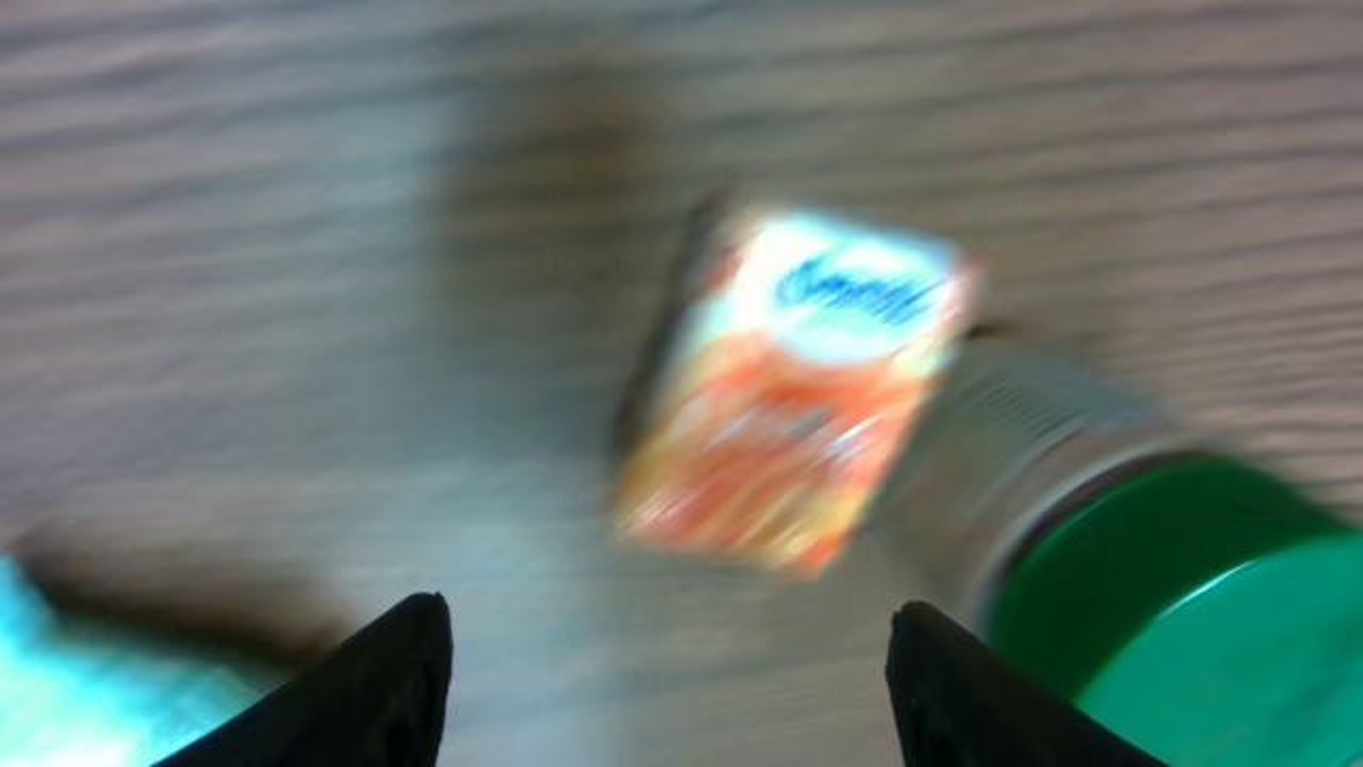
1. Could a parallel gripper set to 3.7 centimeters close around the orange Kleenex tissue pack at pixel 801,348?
no
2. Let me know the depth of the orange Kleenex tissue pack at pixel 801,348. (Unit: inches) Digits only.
5.2
